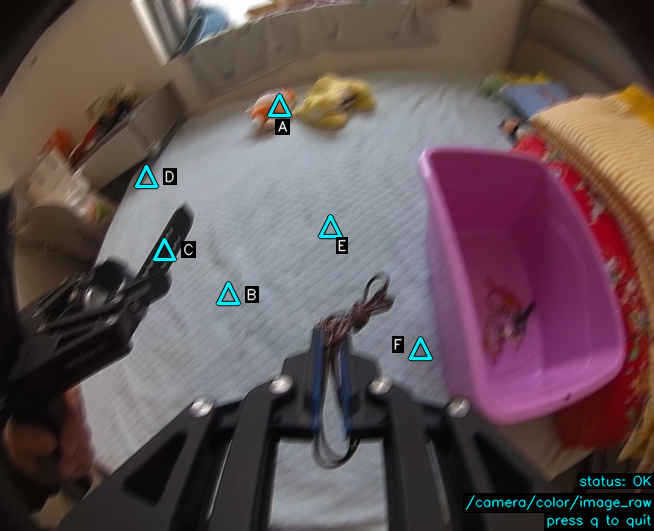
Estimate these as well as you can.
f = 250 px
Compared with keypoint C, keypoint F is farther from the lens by 21.3 centimeters.
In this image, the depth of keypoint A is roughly 67.9 centimeters.
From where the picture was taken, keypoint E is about 49.2 centimeters away.
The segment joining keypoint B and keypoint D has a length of 78.1 centimeters.
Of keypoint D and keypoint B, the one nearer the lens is keypoint B.
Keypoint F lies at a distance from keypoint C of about 35.8 centimeters.
